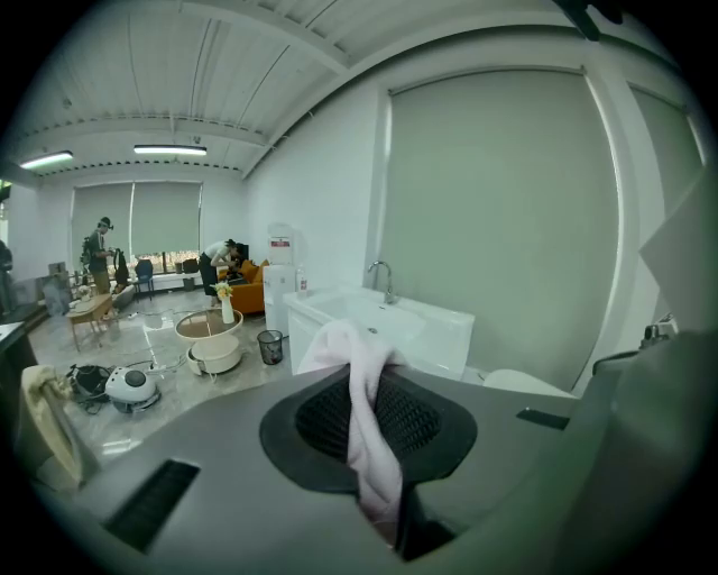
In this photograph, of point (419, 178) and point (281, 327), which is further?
point (281, 327)

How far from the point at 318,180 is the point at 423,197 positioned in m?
1.09

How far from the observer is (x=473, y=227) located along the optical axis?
2.902ft

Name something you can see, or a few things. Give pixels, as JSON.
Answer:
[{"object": "cloth", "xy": [365, 422]}]

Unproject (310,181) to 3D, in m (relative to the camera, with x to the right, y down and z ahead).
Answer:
(-0.536, -1.128, 1.622)

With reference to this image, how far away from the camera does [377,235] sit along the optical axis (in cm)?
129.4

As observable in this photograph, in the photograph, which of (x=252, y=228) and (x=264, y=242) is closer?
(x=264, y=242)

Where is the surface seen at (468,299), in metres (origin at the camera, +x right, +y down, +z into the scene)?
(0.675, 0.085, 0.948)

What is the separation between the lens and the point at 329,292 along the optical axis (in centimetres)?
125.0

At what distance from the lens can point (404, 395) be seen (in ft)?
0.22

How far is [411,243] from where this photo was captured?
3.795ft

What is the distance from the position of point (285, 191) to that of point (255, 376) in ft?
7.31

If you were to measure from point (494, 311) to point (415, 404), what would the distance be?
111.6 centimetres

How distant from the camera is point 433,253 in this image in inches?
41.91

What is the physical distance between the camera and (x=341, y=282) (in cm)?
141.2

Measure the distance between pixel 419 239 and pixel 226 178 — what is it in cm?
476.1

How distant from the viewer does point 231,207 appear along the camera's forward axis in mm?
3367

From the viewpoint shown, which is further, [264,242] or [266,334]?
[264,242]
